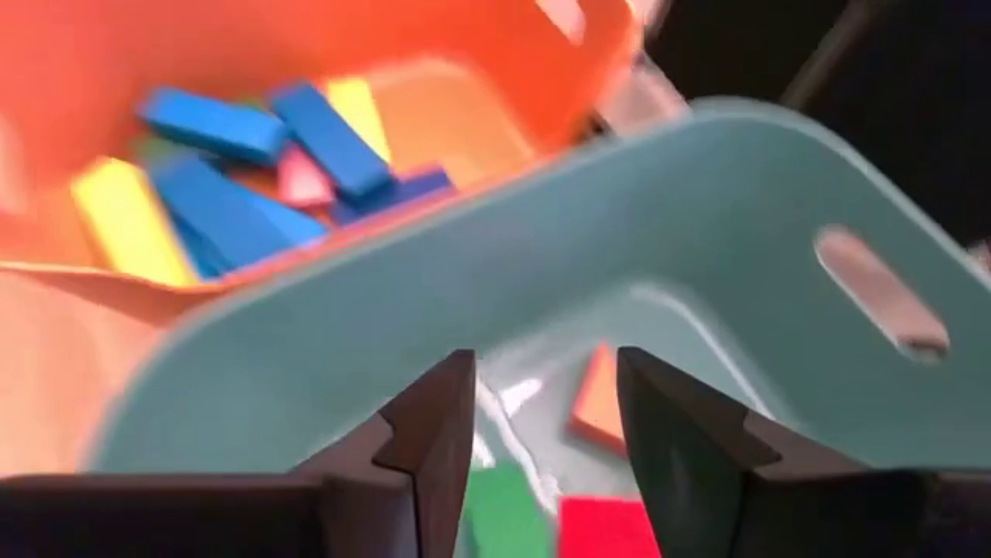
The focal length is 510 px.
1. If I want to set a napkin beside the green block at column 511, row 526 on the side away from the blue block at column 239, row 132, which side of the green block at column 511, row 526 is that in the image, right or left?
right
2. Rotate the picture so its right edge becomes the top. Is the blue block at column 239, row 132 now below or above the small red block at column 607, row 529?
below
3. In OpenGL-style texture coordinates with v = 0 at the bottom of the image, which has the smaller v, the blue block at column 239, row 132 or the small red block at column 607, row 529?
the small red block
